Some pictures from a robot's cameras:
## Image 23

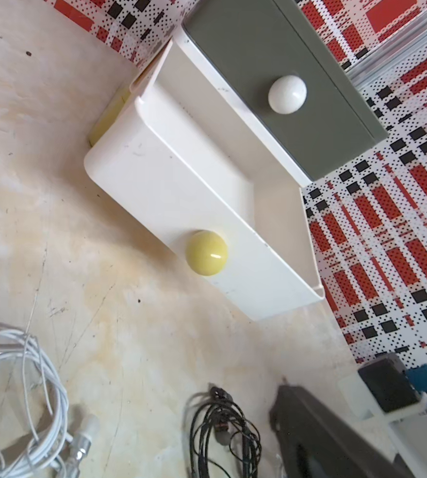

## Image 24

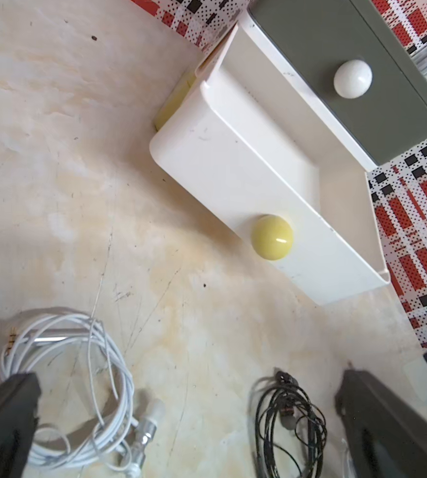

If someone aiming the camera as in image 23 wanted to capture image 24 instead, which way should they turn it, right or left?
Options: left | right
left
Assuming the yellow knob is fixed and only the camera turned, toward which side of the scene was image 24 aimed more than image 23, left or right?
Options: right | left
left
